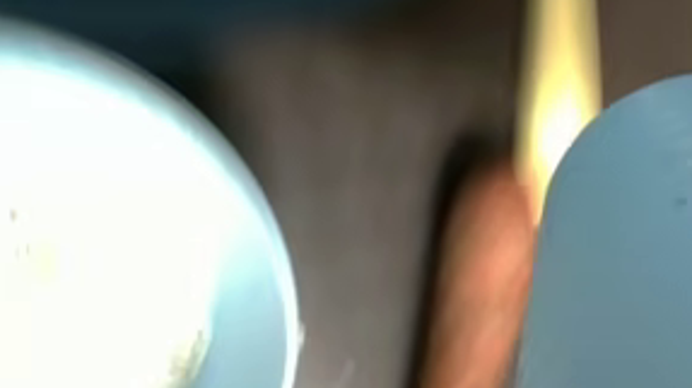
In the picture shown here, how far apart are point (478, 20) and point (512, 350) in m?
0.091

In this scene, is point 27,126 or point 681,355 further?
point 27,126

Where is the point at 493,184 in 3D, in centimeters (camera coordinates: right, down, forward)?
(3.8, -0.3, 20.1)

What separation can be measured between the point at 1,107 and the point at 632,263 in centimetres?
14.2

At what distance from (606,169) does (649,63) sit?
15.3 centimetres

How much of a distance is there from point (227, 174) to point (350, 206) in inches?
2.44

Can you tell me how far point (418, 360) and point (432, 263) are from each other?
29 mm

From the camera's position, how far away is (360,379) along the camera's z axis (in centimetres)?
22.4

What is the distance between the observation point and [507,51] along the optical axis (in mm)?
217

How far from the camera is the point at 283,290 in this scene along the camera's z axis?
163 mm

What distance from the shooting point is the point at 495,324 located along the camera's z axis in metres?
0.204

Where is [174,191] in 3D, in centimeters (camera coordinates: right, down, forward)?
(-3.8, -0.1, 19.2)

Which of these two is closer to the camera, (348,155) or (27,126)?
(27,126)

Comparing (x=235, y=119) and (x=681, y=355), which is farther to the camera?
(x=235, y=119)

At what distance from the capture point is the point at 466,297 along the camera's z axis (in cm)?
20.4

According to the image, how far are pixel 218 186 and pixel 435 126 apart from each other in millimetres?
74

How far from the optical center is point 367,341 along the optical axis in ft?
0.729

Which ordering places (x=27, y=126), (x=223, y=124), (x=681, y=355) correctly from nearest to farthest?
(x=681, y=355) → (x=27, y=126) → (x=223, y=124)

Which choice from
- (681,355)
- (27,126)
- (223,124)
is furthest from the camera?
(223,124)

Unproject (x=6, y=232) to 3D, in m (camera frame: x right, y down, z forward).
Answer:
(-0.071, 0.008, 0.184)

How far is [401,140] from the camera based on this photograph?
21.4 centimetres

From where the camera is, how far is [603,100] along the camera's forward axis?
22.7cm

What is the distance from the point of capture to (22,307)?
0.186 m
